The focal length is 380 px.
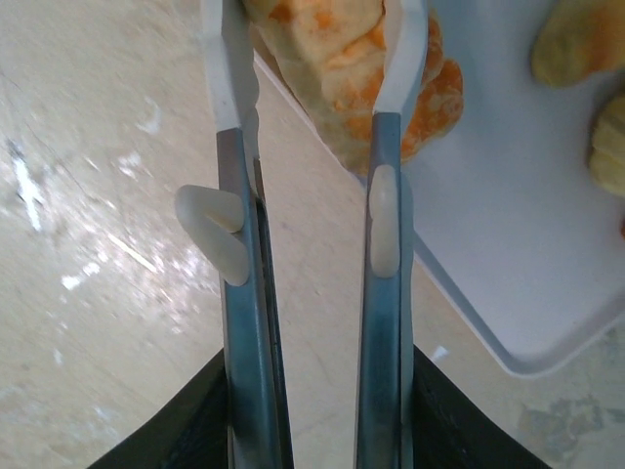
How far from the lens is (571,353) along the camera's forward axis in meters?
0.255

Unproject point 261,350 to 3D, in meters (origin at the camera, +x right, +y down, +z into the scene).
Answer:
(-0.010, 0.023, 0.073)

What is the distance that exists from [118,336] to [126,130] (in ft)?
0.344

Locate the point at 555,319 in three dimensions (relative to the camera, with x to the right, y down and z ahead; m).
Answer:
(0.164, 0.059, 0.256)

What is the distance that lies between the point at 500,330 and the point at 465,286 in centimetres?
4.8

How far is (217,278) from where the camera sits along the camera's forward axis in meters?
0.197

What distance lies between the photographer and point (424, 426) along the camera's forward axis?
6.8 centimetres

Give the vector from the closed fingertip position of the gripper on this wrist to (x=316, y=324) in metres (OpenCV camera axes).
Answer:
(0.001, 0.020, 0.123)

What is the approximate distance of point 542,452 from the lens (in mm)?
311

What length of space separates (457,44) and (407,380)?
0.545ft

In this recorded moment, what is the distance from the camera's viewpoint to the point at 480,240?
221 mm

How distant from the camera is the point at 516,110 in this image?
197 mm

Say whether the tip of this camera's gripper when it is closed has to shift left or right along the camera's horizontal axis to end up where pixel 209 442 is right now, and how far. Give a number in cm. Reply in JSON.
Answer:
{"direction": "left", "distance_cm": 2.0}

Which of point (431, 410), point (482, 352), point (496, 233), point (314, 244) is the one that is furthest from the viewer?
point (482, 352)

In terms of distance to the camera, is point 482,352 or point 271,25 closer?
point 271,25

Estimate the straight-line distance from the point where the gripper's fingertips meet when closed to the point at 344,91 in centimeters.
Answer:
7.5

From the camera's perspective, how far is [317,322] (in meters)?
0.219

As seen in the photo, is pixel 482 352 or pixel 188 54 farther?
pixel 482 352

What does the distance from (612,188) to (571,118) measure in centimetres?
4.3

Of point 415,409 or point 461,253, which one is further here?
point 461,253

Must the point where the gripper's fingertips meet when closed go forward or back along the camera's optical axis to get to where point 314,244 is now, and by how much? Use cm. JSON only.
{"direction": "forward", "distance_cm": 10.6}

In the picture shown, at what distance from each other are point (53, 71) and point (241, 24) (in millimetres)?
96

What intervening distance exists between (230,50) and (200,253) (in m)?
0.115

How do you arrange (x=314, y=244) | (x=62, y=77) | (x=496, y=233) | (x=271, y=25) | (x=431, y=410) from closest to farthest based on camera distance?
(x=431, y=410) → (x=271, y=25) → (x=62, y=77) → (x=314, y=244) → (x=496, y=233)

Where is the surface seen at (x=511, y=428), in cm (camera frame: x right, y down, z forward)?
(15.2, 15.0, 29.1)

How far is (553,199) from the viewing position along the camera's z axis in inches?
8.72

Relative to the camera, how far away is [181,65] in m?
0.159
